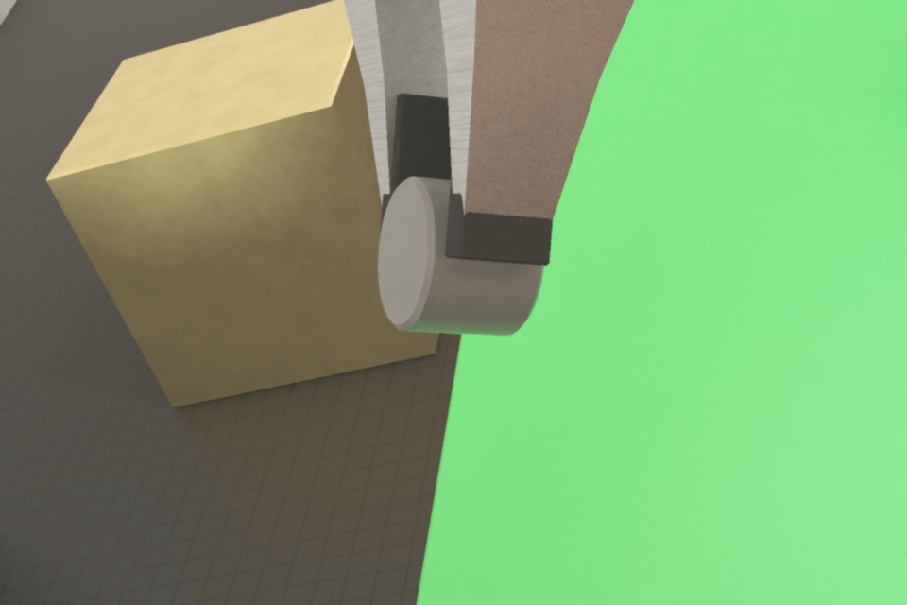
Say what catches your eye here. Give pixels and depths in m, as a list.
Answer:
- cylinder (441, 280): 0.270 m

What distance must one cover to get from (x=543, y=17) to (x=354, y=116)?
6.550ft

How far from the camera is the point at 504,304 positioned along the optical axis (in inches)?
10.93

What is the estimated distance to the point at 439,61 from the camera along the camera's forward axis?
30.1 cm

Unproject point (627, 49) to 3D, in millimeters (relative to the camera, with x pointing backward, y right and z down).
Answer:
(-930, 112, -162)

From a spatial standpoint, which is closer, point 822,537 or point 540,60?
point 540,60

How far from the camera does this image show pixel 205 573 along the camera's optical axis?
83.42 inches

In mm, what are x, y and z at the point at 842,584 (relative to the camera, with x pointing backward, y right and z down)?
(-518, 139, 101)

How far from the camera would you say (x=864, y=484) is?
553mm

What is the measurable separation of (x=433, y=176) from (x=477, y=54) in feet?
0.168

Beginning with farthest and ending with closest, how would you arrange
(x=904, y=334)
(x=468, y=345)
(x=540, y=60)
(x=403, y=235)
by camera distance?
(x=468, y=345)
(x=904, y=334)
(x=403, y=235)
(x=540, y=60)

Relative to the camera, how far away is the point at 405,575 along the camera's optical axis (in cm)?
197.5

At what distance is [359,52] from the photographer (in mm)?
309

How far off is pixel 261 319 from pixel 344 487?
353mm

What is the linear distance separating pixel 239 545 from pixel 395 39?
1917mm

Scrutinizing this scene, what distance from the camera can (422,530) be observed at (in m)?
2.038

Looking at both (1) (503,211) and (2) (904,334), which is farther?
(2) (904,334)

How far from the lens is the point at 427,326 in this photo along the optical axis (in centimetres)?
27.9
